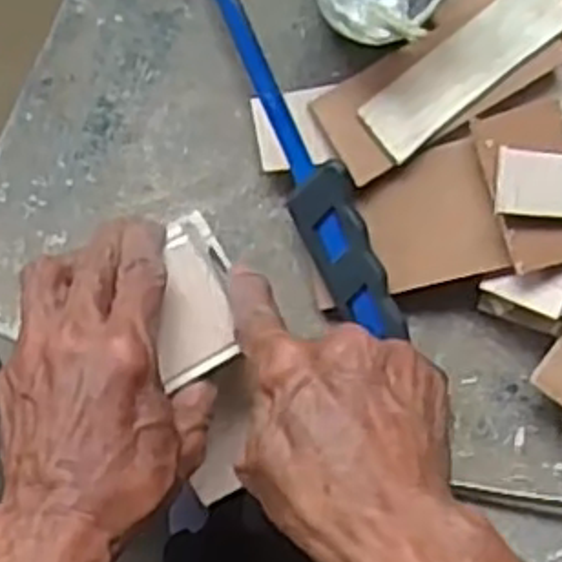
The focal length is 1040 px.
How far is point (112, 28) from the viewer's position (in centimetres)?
49.7

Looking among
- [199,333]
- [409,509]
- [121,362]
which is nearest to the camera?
[409,509]

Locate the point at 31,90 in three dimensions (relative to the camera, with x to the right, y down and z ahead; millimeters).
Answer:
(-118, -90, 496)

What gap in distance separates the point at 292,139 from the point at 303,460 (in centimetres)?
16.9

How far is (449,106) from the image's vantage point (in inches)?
18.63

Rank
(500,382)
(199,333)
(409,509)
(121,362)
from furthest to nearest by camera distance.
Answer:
(500,382) → (199,333) → (121,362) → (409,509)

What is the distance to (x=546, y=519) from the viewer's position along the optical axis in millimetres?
508

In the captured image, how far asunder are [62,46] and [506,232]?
0.224 m

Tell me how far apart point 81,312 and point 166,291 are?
0.172 ft

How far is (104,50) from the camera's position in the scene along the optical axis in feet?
1.632

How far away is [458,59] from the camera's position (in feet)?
1.560

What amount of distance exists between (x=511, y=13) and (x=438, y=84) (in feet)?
0.144

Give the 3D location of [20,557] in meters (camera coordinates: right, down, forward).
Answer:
(-0.095, 0.101, 0.371)

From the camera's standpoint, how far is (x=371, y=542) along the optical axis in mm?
354

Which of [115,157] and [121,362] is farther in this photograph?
[115,157]

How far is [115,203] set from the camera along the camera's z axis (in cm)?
50.0

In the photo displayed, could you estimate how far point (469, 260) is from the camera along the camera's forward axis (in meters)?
0.475

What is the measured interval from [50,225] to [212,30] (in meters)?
0.120

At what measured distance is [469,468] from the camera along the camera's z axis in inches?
20.04

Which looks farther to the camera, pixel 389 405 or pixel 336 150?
pixel 336 150

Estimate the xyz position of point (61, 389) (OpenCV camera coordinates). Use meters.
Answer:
(-0.086, 0.043, 0.404)

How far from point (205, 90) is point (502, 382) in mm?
200
